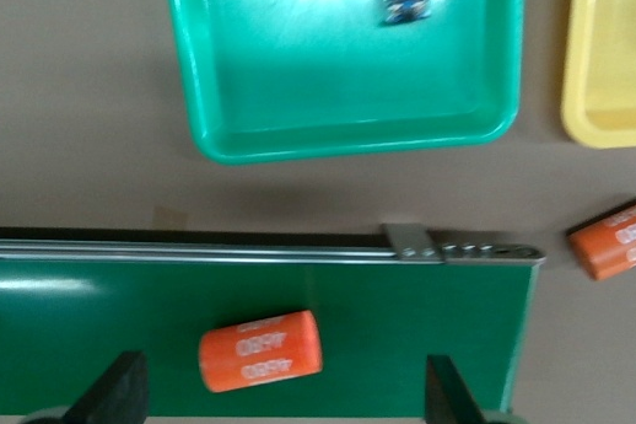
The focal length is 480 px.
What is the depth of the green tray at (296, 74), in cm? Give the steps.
Real size ≈ 25.0 cm
Opposite edges: (174, 30), (521, 30)
Apparent size = 521 − 174 = 347 px
Depth = focal length × real size / apparent size = 480 × 25.0 / 347 = 34.6 cm
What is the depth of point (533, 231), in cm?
42.8
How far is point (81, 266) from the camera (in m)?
0.35
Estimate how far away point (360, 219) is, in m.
0.42
